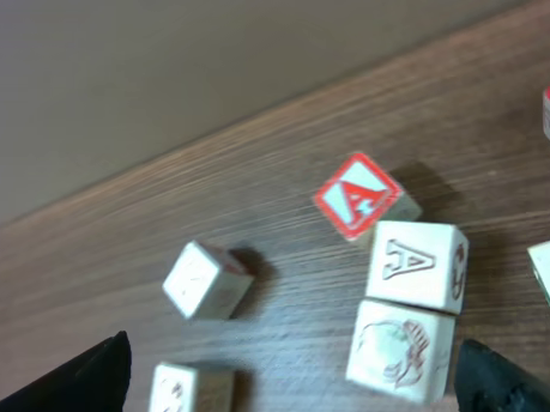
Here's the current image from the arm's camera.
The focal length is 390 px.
From what you can see, is the bee-marked cube at pixel x=398, y=365 narrow enough to fit between fingers opened to 0.02 m? True or false? False
In which direction, left or right, would the bee-marked cube at pixel x=398, y=365 need to slide to be horizontally centred in this wrist-camera image? left
